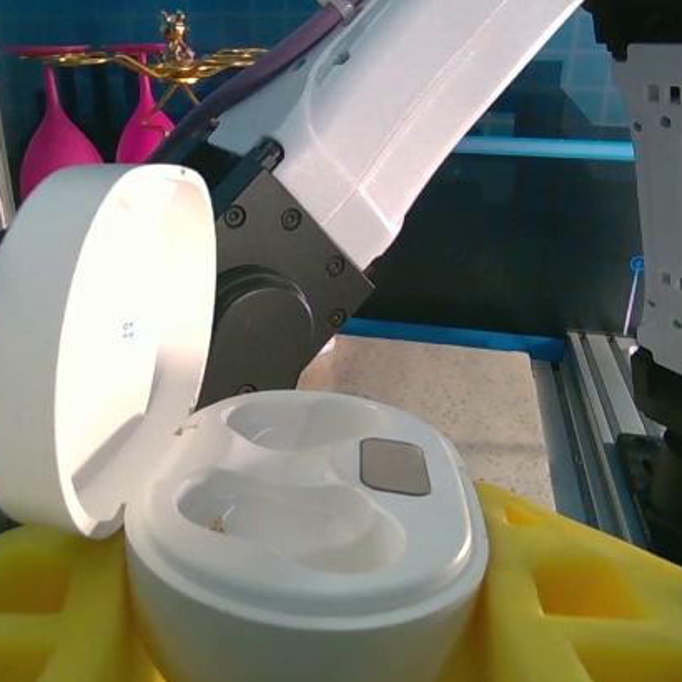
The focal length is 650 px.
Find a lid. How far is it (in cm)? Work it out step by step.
Pixel: (67, 444)
Edge pixels: (55, 526), (127, 167)
Span in pixels = √((127 − 55)² + (526 − 167)²) = 366 px
True span ≈ 3.5 cm
Distance = focal length × true span / span in pixels = 650 × 3.5 / 366 = 6.2 cm
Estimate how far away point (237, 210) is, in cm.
17.6
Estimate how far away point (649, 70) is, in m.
0.292
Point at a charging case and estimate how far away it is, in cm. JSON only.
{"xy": [303, 524], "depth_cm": 6.7}
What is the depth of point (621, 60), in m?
0.304
